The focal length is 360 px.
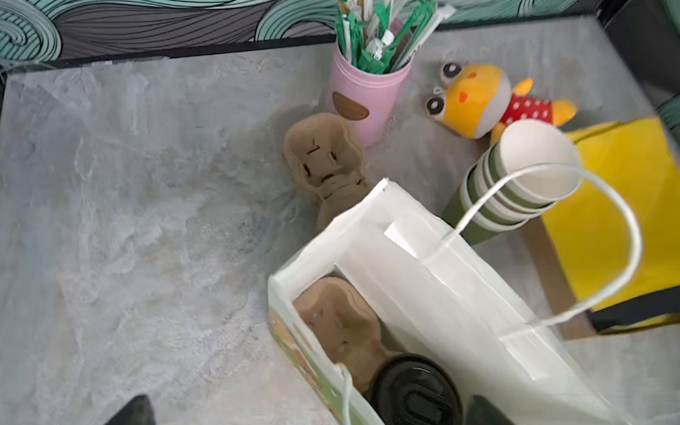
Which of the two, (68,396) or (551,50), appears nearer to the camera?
(68,396)

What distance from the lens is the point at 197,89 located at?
0.588 metres

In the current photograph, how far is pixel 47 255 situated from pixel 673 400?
84.6cm

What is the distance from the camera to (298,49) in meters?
0.651

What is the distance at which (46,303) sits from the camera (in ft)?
1.438

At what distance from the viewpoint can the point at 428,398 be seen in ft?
1.148

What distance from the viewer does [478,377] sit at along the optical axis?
341 mm

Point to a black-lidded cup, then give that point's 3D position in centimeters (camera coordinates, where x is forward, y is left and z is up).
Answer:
(416, 407), at (34.5, -6.8, -16.6)

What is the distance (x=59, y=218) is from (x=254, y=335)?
1.032 ft

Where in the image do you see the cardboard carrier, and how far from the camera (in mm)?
(337, 322), 462 mm

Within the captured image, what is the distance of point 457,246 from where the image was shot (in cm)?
27.4

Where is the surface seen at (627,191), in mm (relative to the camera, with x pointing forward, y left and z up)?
(552, -402, 29)

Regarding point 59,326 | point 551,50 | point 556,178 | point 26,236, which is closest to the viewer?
point 556,178

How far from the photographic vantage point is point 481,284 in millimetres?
273

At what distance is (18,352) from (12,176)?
0.776ft

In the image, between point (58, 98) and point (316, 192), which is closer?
point (316, 192)

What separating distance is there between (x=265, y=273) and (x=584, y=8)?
2.852 feet

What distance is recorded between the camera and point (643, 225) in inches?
21.65

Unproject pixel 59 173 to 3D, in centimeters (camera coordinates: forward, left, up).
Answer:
(50.0, 41.4, 5.3)
